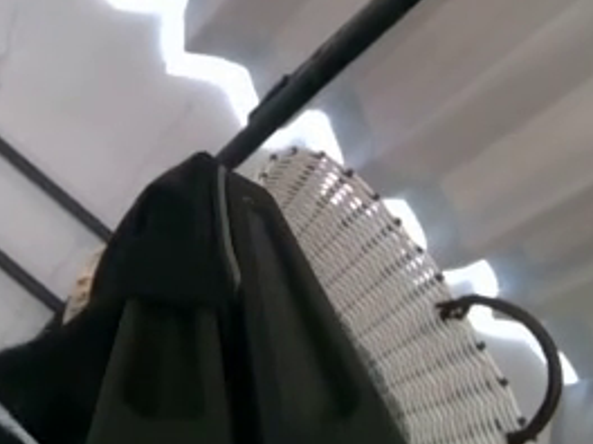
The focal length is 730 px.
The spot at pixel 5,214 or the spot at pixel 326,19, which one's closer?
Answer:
The spot at pixel 5,214 is nearer.
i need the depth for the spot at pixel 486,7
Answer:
It's about 1.151 m away.
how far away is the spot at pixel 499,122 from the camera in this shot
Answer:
Estimated at 1.271 m.
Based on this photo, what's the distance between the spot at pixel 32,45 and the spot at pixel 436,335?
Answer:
It comes to 0.781 m.
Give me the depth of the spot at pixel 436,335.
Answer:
Estimated at 0.778 m.
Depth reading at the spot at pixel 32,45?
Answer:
I'd estimate 1.129 m.
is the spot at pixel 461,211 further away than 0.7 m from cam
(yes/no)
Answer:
yes
